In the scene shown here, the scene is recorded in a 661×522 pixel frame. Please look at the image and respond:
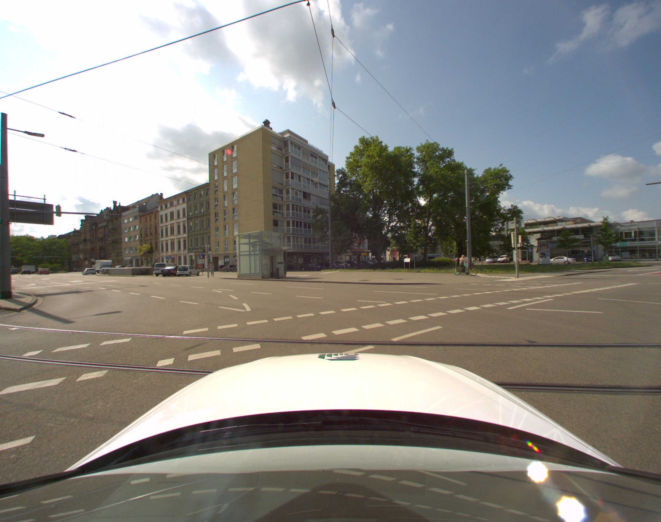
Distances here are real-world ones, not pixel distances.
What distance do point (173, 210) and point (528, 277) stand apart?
215 ft

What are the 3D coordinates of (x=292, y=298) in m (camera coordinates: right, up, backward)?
(-1.71, -1.57, -10.05)

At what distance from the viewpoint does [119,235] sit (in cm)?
7841

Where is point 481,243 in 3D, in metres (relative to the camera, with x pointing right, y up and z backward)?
(25.55, 2.82, -43.23)

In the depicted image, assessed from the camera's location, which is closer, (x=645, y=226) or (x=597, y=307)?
(x=597, y=307)

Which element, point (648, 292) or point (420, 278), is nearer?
point (648, 292)

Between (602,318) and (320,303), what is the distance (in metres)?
7.14

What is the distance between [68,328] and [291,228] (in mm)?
36780

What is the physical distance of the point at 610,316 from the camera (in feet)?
18.9

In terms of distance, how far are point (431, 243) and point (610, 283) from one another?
1151 inches

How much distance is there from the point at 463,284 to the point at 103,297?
64.0 feet

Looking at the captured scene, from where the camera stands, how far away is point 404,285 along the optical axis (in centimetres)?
1408

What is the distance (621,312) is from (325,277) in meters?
18.5

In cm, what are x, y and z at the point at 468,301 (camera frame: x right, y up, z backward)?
(441, -135, -816)

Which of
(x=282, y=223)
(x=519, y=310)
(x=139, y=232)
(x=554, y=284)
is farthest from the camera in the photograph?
(x=139, y=232)

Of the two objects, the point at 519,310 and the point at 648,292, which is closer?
the point at 519,310

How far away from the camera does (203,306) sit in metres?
8.92

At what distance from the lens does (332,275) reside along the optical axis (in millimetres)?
25582

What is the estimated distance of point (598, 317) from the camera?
5.73 metres

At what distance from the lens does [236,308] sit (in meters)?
8.27

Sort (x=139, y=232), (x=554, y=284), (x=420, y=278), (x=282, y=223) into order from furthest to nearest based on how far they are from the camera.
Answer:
(x=139, y=232)
(x=282, y=223)
(x=420, y=278)
(x=554, y=284)

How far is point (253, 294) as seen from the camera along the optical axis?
38.6 feet

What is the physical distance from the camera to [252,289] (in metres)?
13.6
